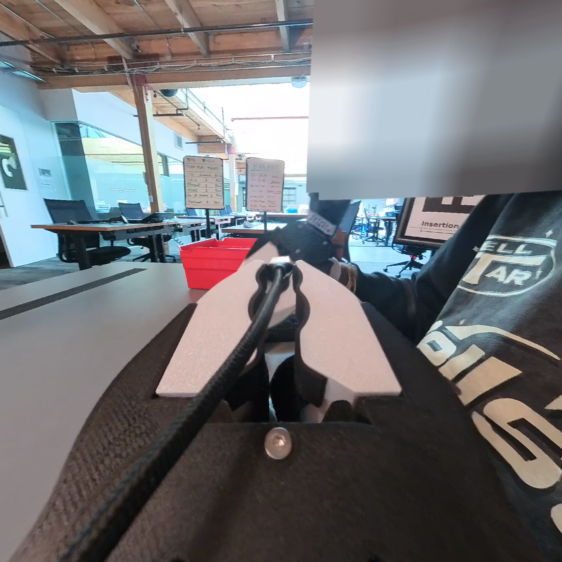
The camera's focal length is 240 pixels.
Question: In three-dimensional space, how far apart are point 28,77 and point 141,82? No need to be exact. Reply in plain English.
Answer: Measured in 3D, the distance from point 28,77 to point 141,82 is 1.7 m.

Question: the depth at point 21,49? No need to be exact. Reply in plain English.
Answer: In this image, the depth of point 21,49 is roughly 3.7 m.

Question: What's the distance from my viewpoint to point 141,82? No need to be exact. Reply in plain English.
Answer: Point 141,82 appears at a camera distance of 3.9 m.

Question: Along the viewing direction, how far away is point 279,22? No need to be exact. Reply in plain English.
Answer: From where the picture was taken, point 279,22 is about 2.8 m away.

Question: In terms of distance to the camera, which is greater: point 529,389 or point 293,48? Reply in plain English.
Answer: Comparing point 529,389 with point 293,48, the object at greater depth is point 293,48.

